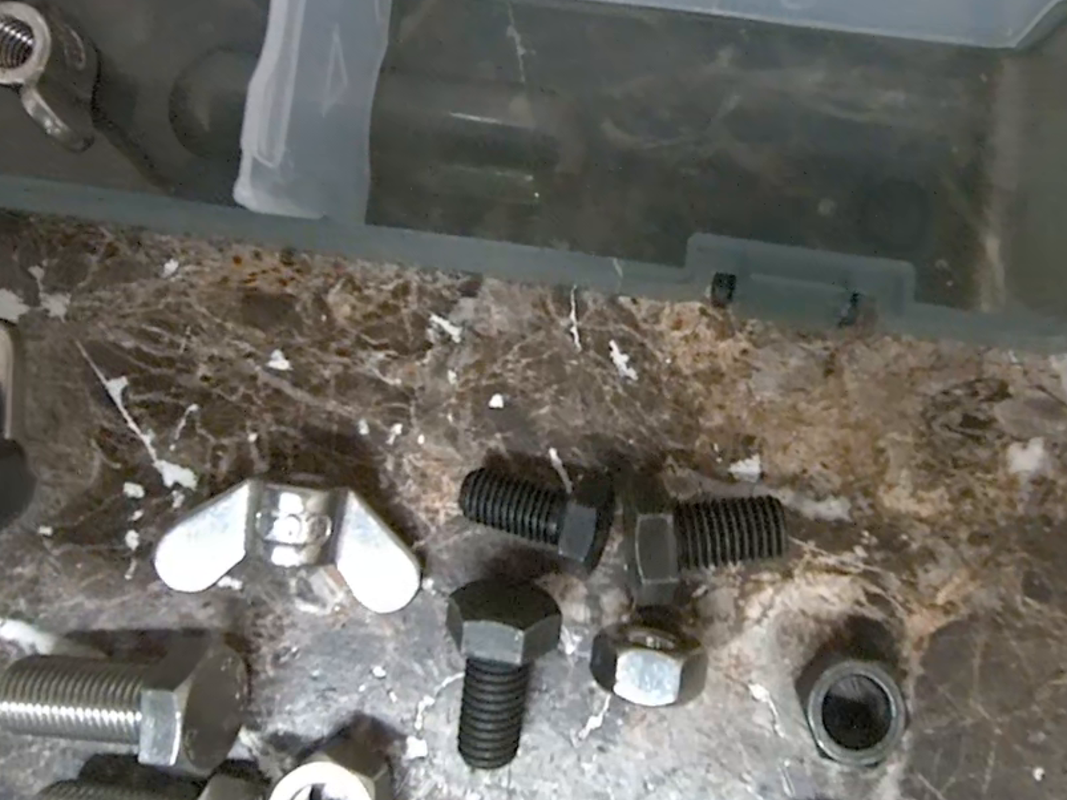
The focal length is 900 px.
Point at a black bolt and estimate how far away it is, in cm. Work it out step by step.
Pixel: (506, 504)
Endpoints: (472, 471), (610, 530)
Span in pixels = sqrt((610 - 472)^2 + (530 - 471)^2) = 150 px
True span ≈ 3.4 cm
Depth = focal length * true span / span in pixels = 900 * 3.4 / 150 = 20.4 cm
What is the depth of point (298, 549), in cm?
19.2
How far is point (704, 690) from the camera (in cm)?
19.9
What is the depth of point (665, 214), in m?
0.205
